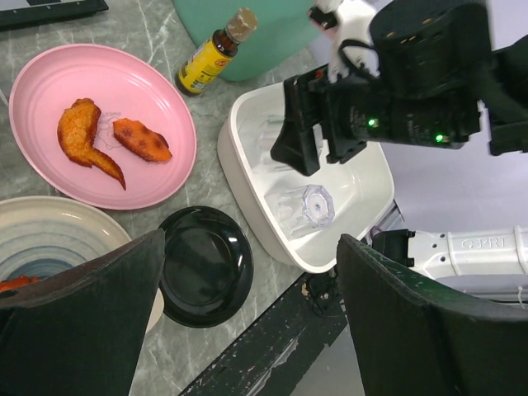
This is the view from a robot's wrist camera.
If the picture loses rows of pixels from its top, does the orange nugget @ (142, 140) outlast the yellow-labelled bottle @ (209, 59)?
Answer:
yes
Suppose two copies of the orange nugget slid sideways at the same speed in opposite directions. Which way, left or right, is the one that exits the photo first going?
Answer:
left
